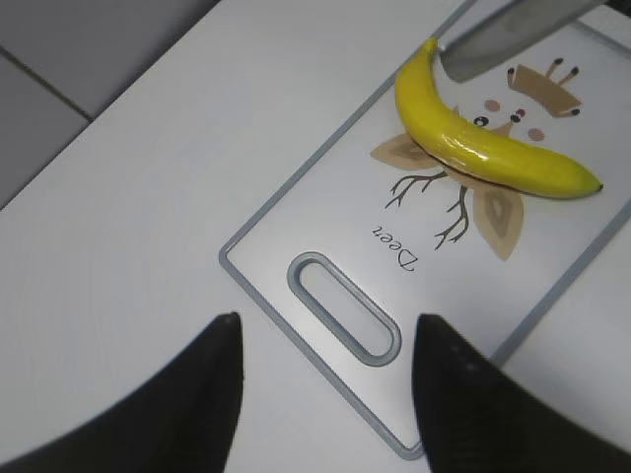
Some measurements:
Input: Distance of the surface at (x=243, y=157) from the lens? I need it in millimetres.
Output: 452
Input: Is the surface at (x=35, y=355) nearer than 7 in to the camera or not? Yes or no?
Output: no
